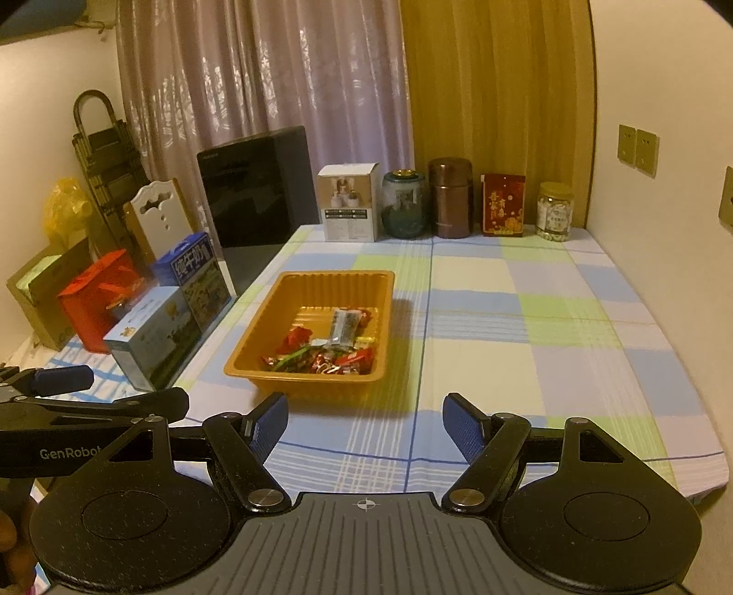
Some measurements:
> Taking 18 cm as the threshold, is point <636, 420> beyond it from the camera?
Yes
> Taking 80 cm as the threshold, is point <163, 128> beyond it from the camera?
Yes
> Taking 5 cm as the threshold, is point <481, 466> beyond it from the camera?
Yes
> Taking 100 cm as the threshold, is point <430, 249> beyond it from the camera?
No
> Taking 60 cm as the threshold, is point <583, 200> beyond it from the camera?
Yes
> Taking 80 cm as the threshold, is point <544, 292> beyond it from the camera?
No
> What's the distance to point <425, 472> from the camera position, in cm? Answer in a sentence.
Point <425, 472> sits 35.1 cm from the camera.
